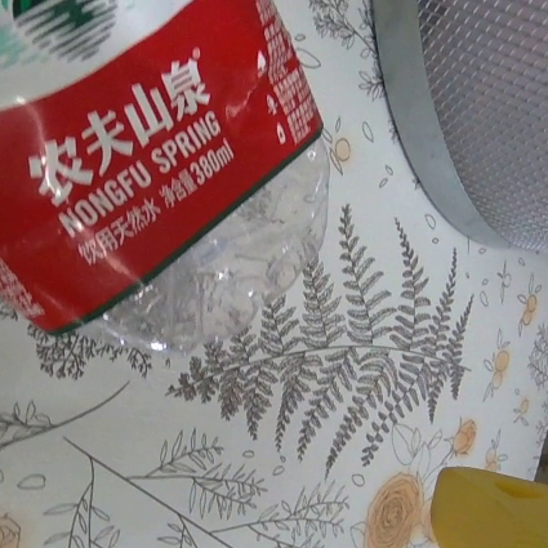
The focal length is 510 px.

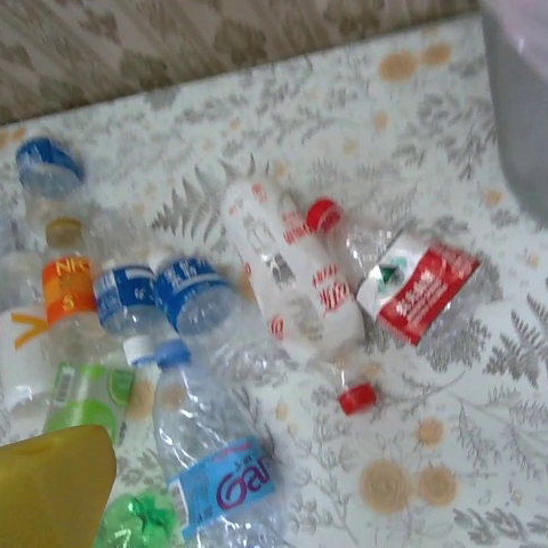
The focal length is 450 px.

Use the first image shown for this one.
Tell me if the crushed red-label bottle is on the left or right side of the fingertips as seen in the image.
Left.
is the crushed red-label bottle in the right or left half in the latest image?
Right.
